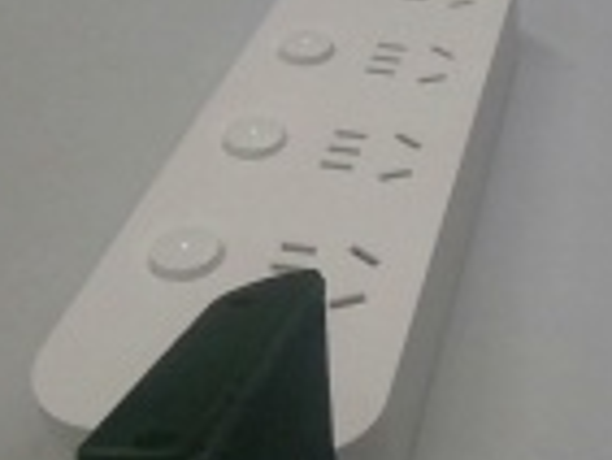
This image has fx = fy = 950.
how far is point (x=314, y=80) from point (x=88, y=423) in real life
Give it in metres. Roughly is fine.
0.12 metres
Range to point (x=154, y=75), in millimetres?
323 millimetres
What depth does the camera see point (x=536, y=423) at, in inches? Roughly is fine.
8 inches
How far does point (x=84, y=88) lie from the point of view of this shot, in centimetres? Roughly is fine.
32 centimetres
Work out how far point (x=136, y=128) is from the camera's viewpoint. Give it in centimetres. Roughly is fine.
30 centimetres
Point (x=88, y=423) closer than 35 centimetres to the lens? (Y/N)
Y
